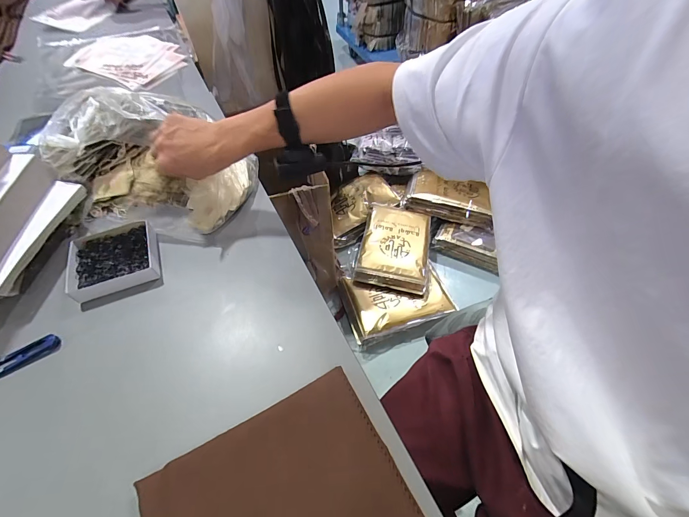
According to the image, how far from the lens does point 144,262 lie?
1.556 feet

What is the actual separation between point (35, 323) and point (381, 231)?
97.3 centimetres

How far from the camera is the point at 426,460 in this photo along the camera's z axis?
0.396 metres

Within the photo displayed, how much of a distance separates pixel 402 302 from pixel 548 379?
0.803 meters

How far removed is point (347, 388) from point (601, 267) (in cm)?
25.8

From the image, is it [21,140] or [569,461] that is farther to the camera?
[21,140]

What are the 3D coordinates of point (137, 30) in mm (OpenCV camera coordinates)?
(-600, -661, 945)

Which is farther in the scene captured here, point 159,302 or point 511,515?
point 159,302

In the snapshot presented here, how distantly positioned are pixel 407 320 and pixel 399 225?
36.8 cm

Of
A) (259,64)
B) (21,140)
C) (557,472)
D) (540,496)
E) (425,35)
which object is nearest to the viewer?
(557,472)

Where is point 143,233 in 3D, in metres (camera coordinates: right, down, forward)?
(-0.305, -0.038, 0.495)

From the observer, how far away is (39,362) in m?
0.391

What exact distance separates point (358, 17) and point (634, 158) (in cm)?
225.4

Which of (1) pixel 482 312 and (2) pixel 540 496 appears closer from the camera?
(2) pixel 540 496

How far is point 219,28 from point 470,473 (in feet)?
3.376

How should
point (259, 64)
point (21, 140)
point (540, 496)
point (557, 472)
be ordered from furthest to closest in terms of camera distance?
point (259, 64)
point (21, 140)
point (540, 496)
point (557, 472)

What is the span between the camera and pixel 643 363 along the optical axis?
24.3 centimetres

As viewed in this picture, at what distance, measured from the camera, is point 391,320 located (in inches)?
42.05

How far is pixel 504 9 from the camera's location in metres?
1.176

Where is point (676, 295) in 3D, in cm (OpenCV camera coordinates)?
(20.2, 2.3, 19.8)

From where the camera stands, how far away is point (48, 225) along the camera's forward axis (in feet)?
1.553

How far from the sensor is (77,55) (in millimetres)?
853

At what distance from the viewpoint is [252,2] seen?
2.681 ft
